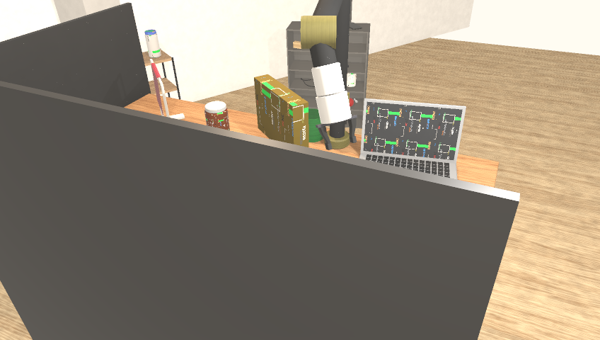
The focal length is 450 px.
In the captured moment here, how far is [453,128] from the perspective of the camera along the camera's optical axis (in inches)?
55.01

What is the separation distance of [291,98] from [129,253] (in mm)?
673

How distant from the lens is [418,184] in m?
0.638

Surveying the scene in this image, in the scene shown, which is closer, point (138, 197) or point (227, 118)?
point (138, 197)

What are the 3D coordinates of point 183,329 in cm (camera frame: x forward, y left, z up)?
(116.4, 30.1, -41.1)

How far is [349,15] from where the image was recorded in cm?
126.9

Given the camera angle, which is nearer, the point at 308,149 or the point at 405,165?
the point at 308,149

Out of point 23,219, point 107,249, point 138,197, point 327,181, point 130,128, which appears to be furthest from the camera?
point 23,219

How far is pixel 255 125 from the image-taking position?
5.654 feet

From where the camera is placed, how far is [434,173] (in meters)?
1.395

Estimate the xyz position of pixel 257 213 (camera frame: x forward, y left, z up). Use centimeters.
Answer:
(81.6, 7.8, -7.9)

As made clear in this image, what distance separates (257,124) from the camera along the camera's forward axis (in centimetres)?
172.8

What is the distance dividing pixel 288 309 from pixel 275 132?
763 millimetres

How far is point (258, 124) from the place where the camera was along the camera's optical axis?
5.519 feet

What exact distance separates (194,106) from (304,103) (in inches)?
26.05

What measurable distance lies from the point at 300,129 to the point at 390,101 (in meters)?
0.298

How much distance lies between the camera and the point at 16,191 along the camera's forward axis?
1177mm
